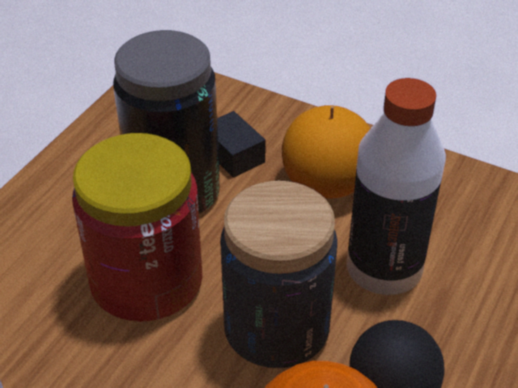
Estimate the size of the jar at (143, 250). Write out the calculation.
Physical size ≈ 12.3 cm
Opposite edges: (124, 134), (155, 319)
Size in pixels = √((155 - 124)² + (319 - 134)²) = 188 px
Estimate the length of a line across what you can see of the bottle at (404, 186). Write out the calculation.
Physical size ≈ 5.2 cm
Opposite edges: (355, 181), (439, 191)
Size in pixels = √((439 - 355)² + (191 - 181)²) = 85 px
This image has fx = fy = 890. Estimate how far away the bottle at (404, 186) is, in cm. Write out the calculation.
Depth = focal length · physical size / size in pixels = 890 · 5.2 / 85 = 54.4 cm
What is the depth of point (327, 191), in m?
0.647
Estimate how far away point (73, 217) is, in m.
0.661
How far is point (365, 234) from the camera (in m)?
0.579
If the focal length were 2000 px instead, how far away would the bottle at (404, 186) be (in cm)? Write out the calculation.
Depth = focal length · physical size / size in pixels = 2000 · 5.2 / 85 = 122.4 cm
